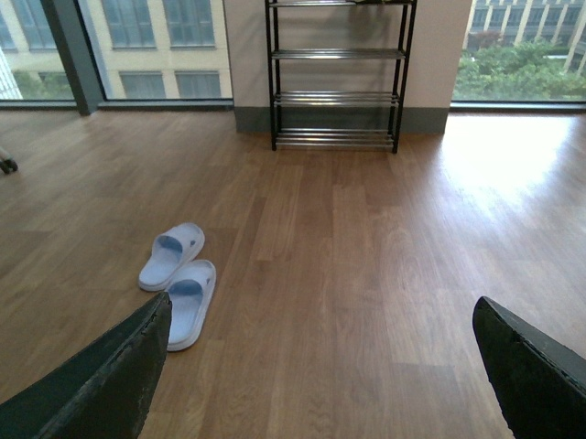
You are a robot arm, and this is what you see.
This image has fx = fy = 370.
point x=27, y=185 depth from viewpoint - 49.7 in.
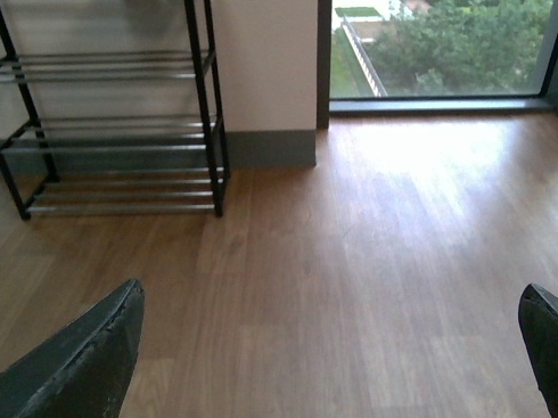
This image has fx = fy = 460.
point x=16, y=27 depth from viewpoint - 39.9 in.
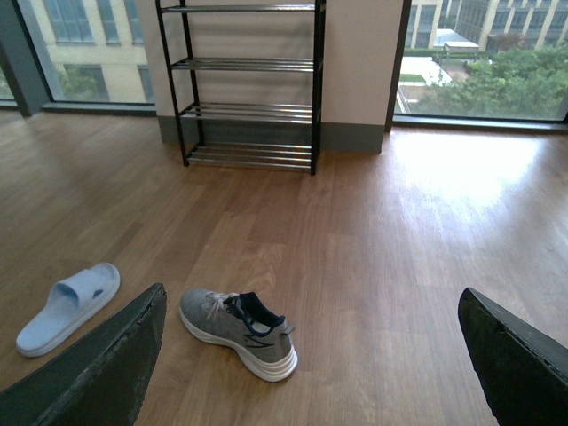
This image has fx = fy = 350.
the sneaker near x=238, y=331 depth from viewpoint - 23.8 in.
